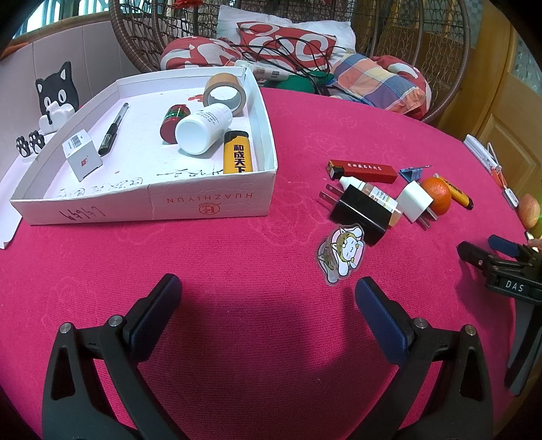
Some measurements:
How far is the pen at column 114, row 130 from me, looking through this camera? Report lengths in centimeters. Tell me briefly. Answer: The camera sees the pen at column 114, row 130 at a depth of 18.7 cm.
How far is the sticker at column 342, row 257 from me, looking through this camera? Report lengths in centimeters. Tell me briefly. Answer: The camera sees the sticker at column 342, row 257 at a depth of 12.1 cm.
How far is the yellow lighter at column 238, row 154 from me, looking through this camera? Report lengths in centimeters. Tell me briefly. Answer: The camera sees the yellow lighter at column 238, row 154 at a depth of 16.6 cm.
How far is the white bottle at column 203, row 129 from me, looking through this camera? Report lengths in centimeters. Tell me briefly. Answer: The camera sees the white bottle at column 203, row 129 at a depth of 15.3 cm.
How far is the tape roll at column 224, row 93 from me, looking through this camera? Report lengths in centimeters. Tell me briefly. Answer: The camera sees the tape roll at column 224, row 93 at a depth of 22.5 cm.
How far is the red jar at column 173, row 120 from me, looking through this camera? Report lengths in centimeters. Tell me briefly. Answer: The camera sees the red jar at column 173, row 120 at a depth of 16.7 cm.
